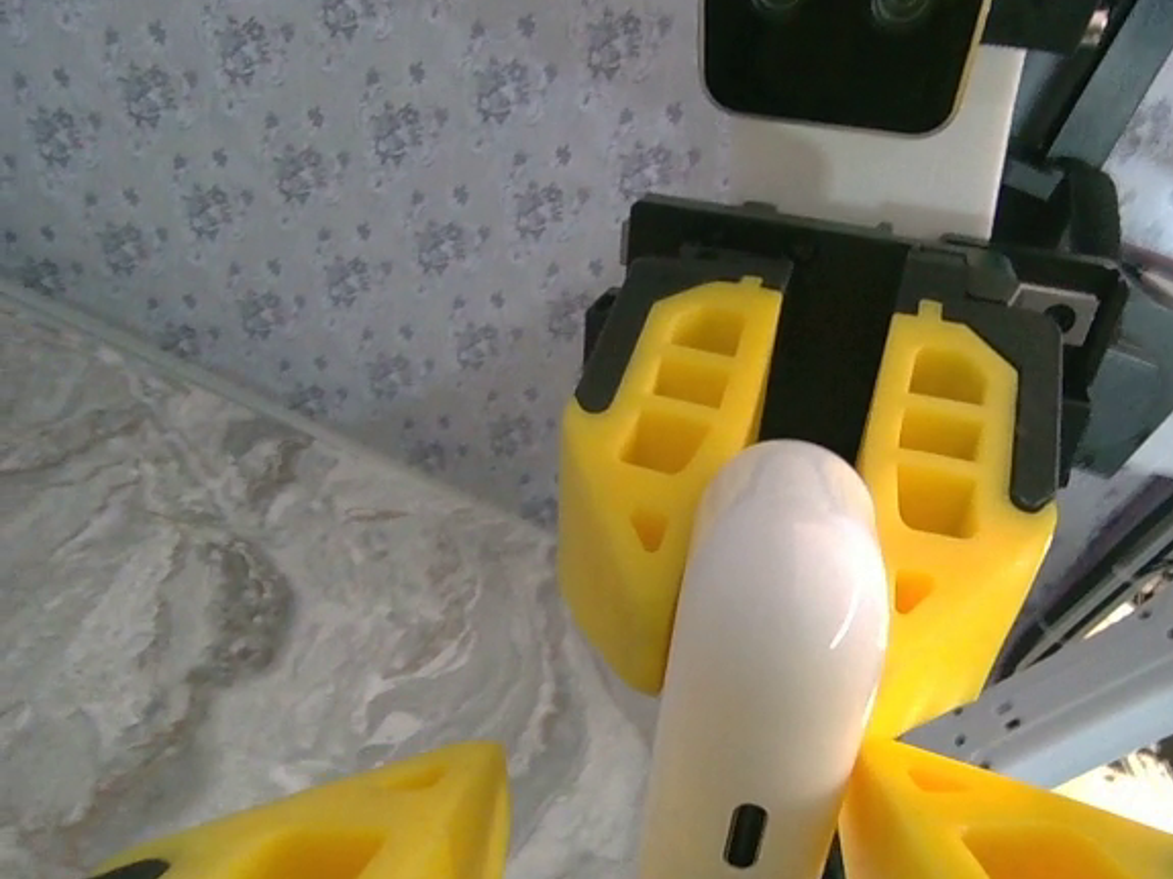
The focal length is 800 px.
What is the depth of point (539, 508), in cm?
76.8
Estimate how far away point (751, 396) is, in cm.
11.6
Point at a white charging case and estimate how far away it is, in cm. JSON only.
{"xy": [782, 614], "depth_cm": 7.2}
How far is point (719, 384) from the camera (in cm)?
11.9
